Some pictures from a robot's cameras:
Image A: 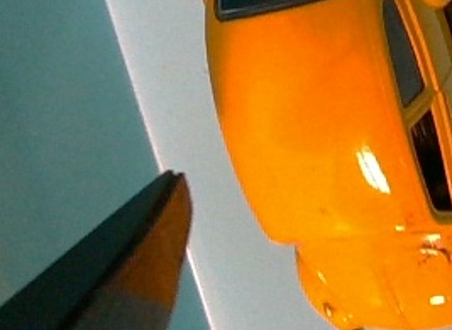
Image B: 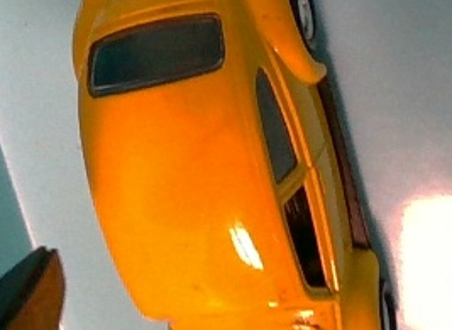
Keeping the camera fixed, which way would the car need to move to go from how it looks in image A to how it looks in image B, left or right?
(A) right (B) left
B
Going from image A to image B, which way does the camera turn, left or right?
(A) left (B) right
B
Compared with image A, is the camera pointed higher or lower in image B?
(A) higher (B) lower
A
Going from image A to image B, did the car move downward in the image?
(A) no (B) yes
B
